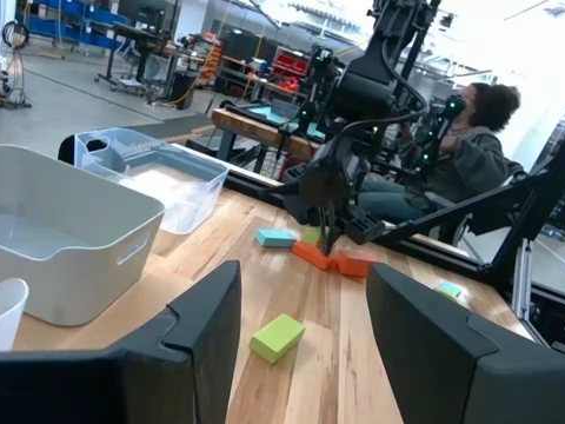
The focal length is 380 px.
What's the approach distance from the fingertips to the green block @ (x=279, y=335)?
Estimated 8.0 inches.
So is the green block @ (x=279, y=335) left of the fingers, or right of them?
Left, no doubt.
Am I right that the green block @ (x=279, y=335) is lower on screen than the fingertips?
Yes.
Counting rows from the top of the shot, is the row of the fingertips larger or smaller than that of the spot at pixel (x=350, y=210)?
The row number is larger for the fingertips.
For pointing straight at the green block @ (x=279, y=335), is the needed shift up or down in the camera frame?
Move down in the image.
